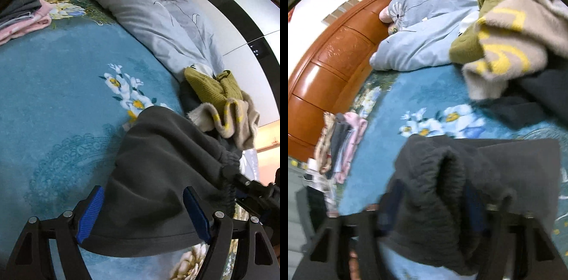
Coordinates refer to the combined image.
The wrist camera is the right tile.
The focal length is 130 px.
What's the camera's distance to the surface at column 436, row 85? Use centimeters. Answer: 34.3 centimeters
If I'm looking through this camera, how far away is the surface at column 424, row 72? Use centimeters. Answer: 40.7 centimeters
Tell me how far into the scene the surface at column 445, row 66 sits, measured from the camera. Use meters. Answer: 0.355 meters
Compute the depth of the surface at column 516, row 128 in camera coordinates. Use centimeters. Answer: 17.9 centimeters
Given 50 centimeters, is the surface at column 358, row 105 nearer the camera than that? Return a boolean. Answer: False
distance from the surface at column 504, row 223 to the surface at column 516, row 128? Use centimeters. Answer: 17.4 centimeters
